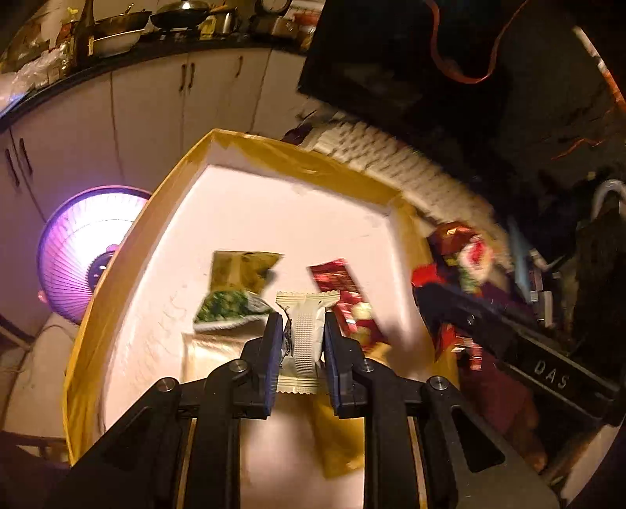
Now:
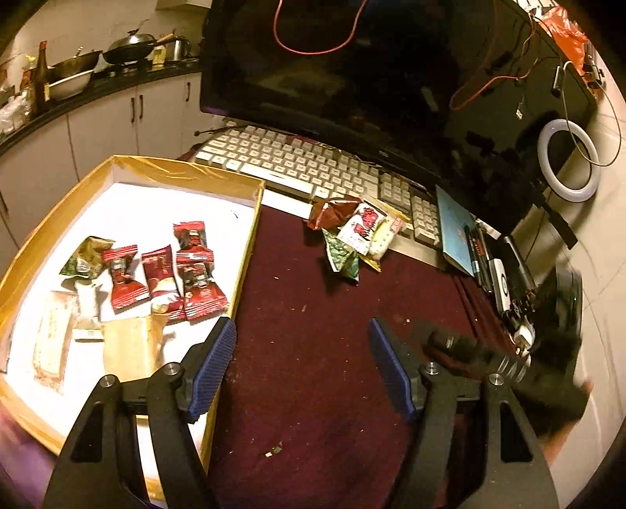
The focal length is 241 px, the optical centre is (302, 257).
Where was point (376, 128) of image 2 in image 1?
[476, 154]
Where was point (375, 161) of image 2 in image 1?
[466, 183]
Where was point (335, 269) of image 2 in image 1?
hidden
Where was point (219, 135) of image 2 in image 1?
[330, 126]
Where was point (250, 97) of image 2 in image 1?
[361, 91]
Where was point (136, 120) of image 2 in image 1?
[184, 88]
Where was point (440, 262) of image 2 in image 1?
[510, 289]
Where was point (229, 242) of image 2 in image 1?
[374, 259]
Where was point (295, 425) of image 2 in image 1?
hidden
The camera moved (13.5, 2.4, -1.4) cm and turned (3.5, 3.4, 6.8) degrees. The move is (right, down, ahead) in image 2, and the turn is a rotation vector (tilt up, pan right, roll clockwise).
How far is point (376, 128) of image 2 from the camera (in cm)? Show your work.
Same point in image 1: (476, 154)
Lens distortion: too large to triangulate
Depth ≈ 35.0 cm
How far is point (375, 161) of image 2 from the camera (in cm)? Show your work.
Same point in image 1: (466, 183)
Lens distortion: too large to triangulate
Depth ≈ 40.0 cm
